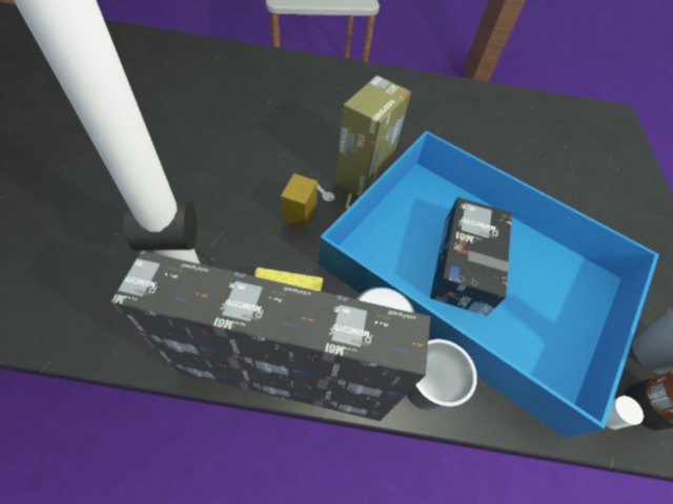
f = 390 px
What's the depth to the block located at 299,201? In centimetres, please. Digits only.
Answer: 58.7
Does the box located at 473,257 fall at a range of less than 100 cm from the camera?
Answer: Yep.
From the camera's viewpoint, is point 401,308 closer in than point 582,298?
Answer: Yep.
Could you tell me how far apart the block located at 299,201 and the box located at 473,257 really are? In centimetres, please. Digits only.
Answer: 26.8
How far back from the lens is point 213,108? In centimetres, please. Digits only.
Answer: 78.0
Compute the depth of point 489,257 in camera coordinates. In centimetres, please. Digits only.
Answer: 55.3
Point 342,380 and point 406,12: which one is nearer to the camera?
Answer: point 342,380
